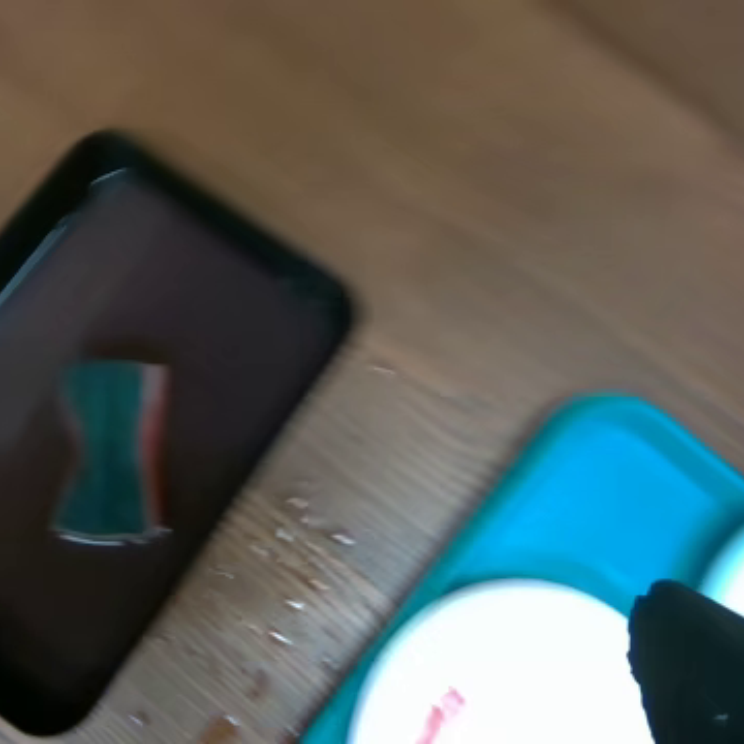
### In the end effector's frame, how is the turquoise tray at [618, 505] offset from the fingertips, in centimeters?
Move 18.0cm to the right, 16.8cm down and 24.7cm forward.

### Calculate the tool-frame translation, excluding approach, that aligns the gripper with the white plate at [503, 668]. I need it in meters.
In gripper coordinates, pointing the fingers straight at the white plate at [503, 668] calls for a shift of 0.105m to the right and 0.232m down.

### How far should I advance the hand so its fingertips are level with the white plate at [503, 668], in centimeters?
About 18.6cm, forward only.

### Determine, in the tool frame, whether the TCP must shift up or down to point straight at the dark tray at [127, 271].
To aim directly at the dark tray at [127, 271], the end effector must shift, in its own frame, down.

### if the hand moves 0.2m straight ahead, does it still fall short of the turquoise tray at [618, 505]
yep

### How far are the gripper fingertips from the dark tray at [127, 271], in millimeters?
Something like 332mm.

